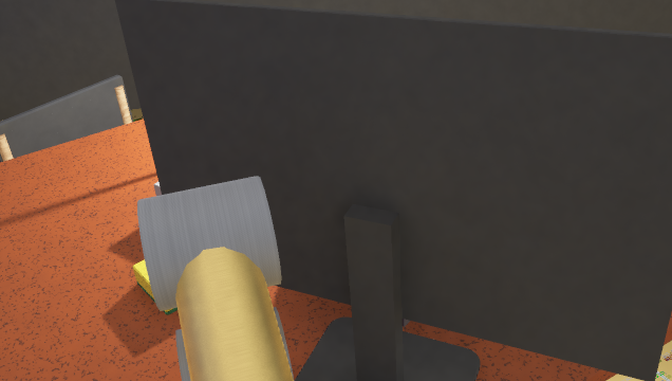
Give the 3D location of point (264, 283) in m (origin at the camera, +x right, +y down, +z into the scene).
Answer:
(-0.063, 0.082, 0.615)

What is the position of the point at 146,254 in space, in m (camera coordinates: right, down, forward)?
(-0.163, 0.055, 0.594)

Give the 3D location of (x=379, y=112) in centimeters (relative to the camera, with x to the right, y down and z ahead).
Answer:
(4.5, -7.9, 70.8)

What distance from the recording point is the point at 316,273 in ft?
2.866

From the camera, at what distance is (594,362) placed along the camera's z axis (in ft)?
2.511

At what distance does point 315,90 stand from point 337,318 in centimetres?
42.7

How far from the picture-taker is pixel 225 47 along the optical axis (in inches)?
29.32

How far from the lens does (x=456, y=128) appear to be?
2.236 ft

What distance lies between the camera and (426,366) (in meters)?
0.934

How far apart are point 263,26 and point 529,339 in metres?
0.448

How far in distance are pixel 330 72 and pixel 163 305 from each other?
0.281m

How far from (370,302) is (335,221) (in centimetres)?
10.3

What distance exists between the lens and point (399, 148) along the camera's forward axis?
2.368 ft

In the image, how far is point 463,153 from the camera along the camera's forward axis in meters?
0.694

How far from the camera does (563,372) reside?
0.924 metres

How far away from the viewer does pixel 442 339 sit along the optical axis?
0.987 meters
